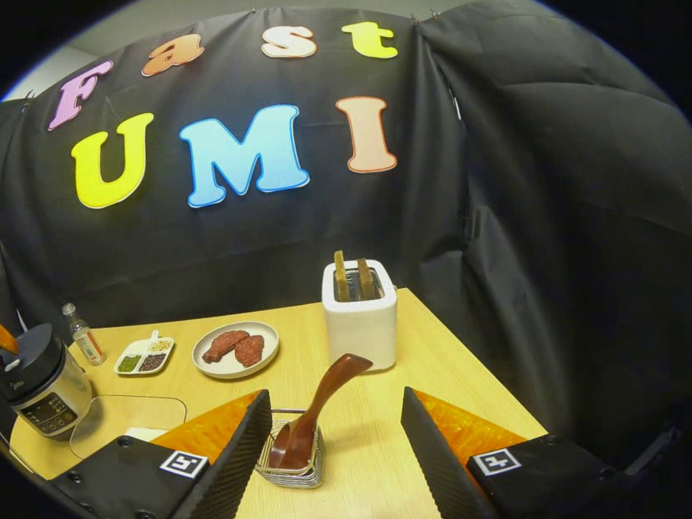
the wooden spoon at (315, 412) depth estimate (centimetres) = 9.1
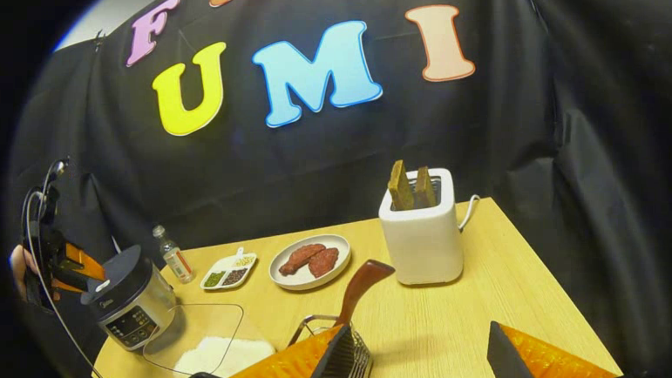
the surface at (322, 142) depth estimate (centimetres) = 31.8
